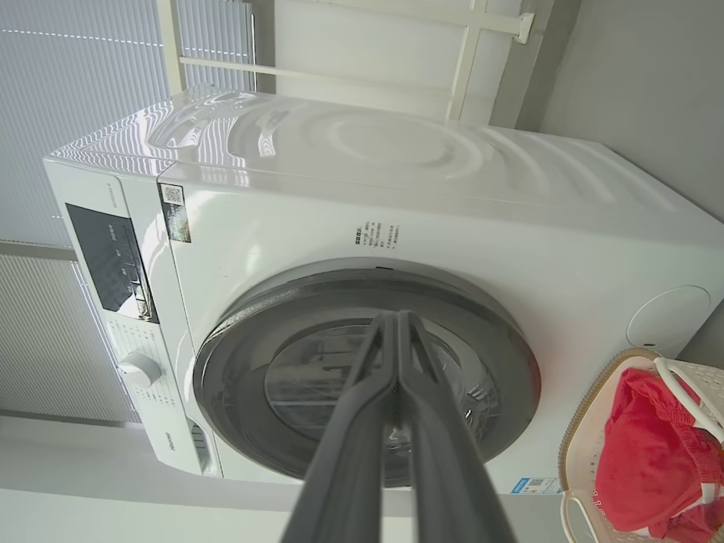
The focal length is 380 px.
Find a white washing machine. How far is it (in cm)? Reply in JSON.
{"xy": [276, 216], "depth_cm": 39.7}
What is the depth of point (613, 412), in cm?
49.2
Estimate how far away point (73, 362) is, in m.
1.84
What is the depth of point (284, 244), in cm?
41.6
